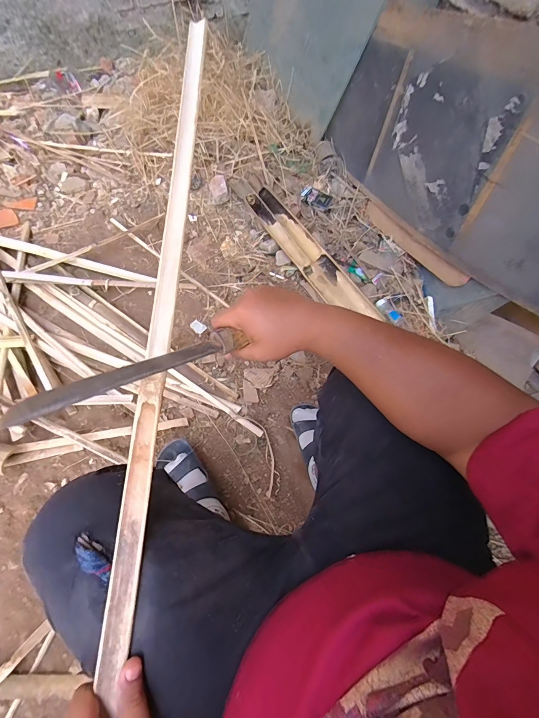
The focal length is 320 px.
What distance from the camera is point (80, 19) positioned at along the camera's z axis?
1349 mm

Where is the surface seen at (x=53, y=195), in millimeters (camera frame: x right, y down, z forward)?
(-780, -591, 1153)

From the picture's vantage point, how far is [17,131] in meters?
1.218

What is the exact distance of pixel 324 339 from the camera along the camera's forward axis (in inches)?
13.66

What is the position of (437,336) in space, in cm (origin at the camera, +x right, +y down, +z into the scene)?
(49.8, -6.8, 94.5)

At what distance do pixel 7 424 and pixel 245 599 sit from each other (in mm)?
309

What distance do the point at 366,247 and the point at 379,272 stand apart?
103mm

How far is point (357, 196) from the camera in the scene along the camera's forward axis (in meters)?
1.141

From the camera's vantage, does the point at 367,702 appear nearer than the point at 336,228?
Yes

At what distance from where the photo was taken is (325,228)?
1088mm

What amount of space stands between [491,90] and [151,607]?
107.1 centimetres

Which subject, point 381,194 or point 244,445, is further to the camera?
point 381,194

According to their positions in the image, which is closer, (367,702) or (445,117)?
(367,702)

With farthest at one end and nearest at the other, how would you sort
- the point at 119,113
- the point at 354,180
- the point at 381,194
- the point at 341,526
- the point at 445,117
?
1. the point at 119,113
2. the point at 354,180
3. the point at 381,194
4. the point at 445,117
5. the point at 341,526

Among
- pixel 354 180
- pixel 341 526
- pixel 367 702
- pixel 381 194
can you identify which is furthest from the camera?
pixel 354 180

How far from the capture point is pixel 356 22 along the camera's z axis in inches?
41.92

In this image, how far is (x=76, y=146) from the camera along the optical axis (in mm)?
1220

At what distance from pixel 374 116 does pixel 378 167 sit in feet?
0.510

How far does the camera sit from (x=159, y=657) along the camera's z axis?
30.9 cm

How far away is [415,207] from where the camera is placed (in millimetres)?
926

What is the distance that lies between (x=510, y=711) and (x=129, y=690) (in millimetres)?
304

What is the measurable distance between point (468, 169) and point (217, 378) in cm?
80.2

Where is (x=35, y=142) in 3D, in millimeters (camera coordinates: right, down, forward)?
(-883, -818, 1203)
